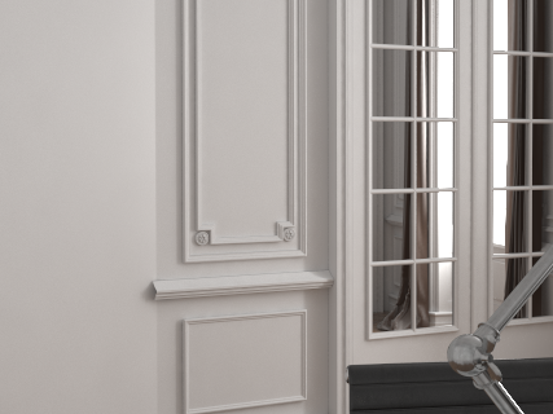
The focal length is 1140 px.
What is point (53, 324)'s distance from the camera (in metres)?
4.49

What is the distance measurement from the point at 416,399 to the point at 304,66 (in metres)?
2.93

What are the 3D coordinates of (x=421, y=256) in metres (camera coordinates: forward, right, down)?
(5.37, 0.68, 0.23)

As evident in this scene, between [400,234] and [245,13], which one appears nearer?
[245,13]

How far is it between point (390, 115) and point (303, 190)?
553 mm

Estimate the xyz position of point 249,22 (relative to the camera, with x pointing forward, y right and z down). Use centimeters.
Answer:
(496, -12, -80)

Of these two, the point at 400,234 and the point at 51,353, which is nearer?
the point at 51,353

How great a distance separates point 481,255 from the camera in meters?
5.53

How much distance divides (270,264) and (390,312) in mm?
650

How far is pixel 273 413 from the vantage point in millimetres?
5099

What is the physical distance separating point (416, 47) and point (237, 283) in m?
1.39

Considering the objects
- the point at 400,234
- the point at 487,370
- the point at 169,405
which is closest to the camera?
the point at 487,370

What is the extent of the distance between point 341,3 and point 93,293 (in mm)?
1682

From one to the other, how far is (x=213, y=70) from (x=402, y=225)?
116 cm

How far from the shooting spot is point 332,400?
5.19m

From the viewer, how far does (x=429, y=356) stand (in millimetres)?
5410

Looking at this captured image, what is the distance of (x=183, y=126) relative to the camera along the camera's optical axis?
483 centimetres

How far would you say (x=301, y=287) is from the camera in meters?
5.10

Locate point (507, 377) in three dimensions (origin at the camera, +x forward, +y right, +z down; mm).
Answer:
(2373, 481, 355)

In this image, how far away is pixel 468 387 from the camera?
2.35 meters

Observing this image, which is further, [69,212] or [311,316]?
[311,316]

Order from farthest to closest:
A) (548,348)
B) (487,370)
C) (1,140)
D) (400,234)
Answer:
(548,348)
(400,234)
(1,140)
(487,370)

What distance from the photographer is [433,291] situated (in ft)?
17.7
